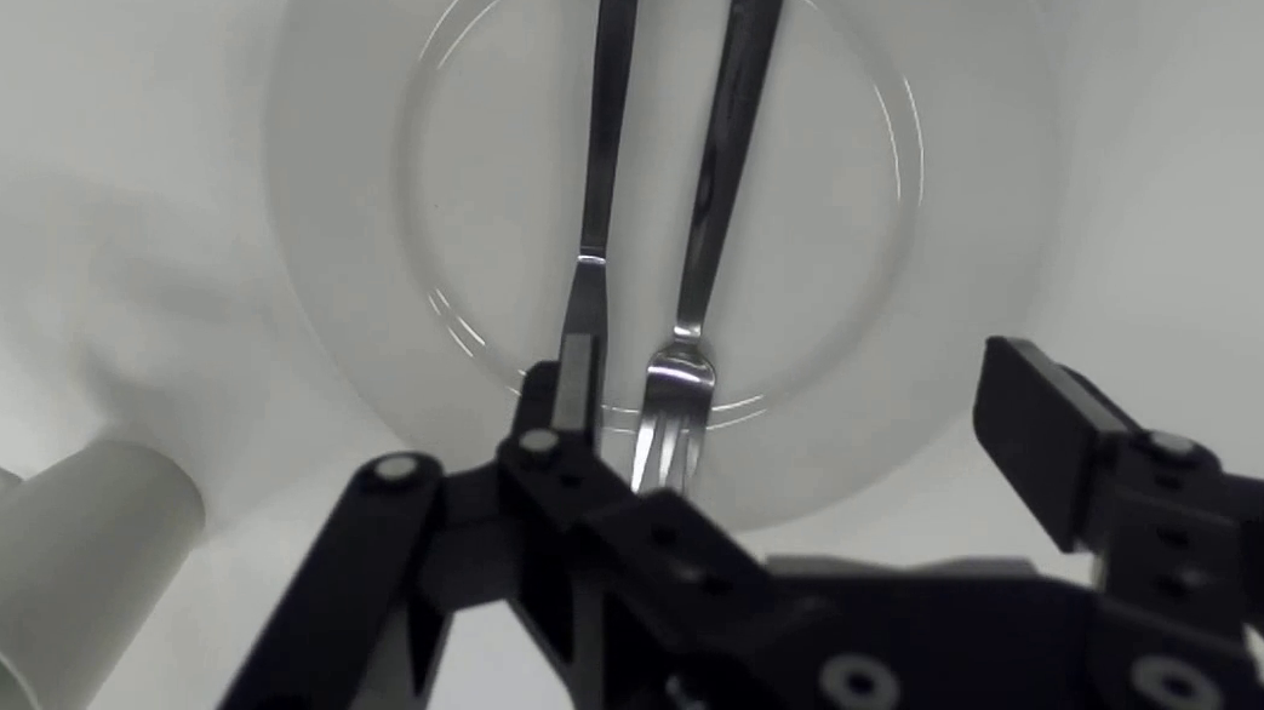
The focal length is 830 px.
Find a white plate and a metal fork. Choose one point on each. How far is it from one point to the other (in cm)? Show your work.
White plate: pixel (430, 75), depth ~ 27.7 cm
Metal fork: pixel (679, 378), depth ~ 30.1 cm
Offset in the image plane ~ 13.4 cm
Depth offset = 30.1 - 27.7 = 2.4 cm
Distance = sqrt(offset in the image plane**2 + depth offset**2) = sqrt(13.4**2 + 2.4**2) = 13.6 cm
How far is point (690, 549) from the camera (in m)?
0.089
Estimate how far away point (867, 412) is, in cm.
29.8
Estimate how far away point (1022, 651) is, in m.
0.078
